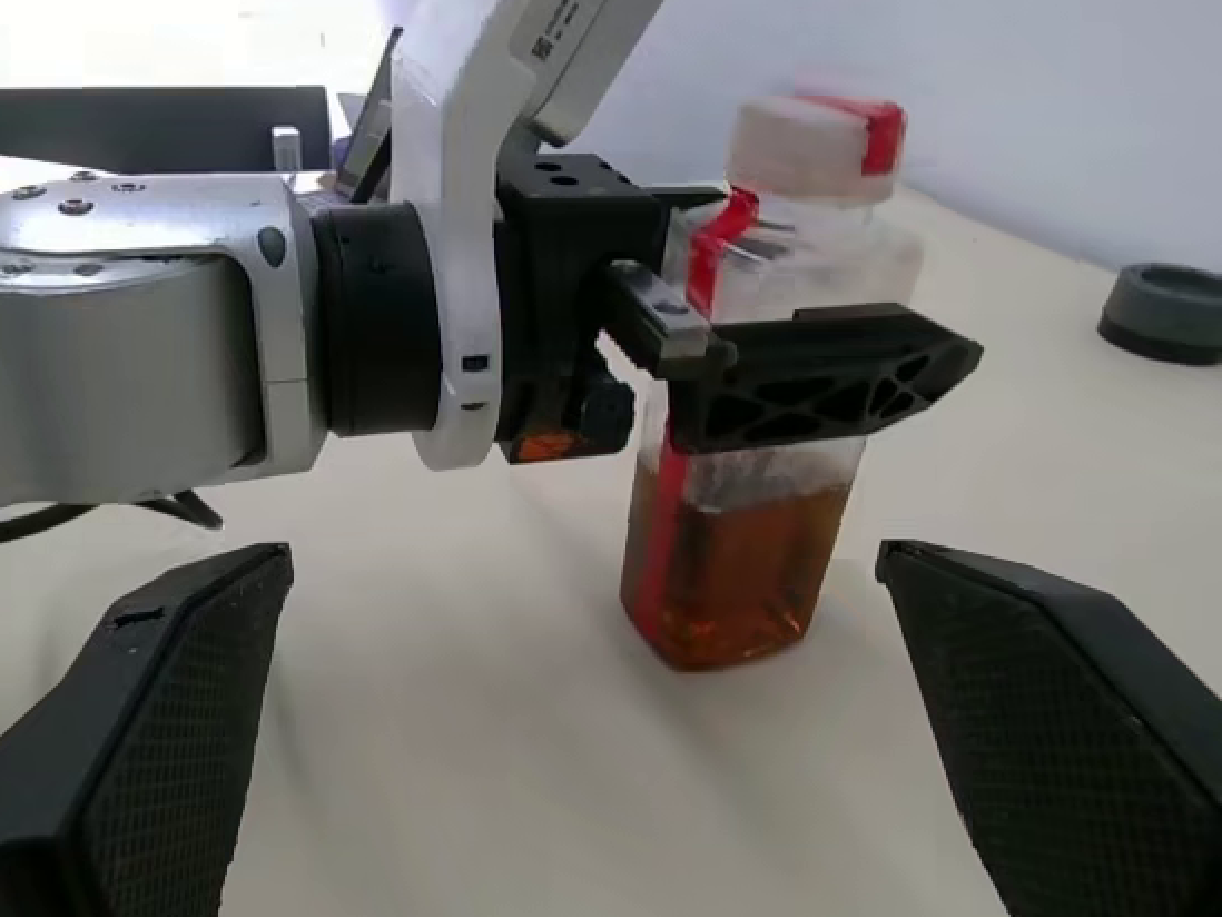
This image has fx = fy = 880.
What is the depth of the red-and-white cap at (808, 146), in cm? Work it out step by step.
Actual size ≈ 3.6 cm
Edge pixels: (733, 139), (899, 156)
Apparent size = sqrt((899 - 733)^2 + (156 - 139)^2) = 167 px
Distance from the camera = focal length * actual size / apparent size = 880 * 3.6 / 167 = 19.0 cm
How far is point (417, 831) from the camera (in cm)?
22.6
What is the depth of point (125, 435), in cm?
16.5
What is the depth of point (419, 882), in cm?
21.4
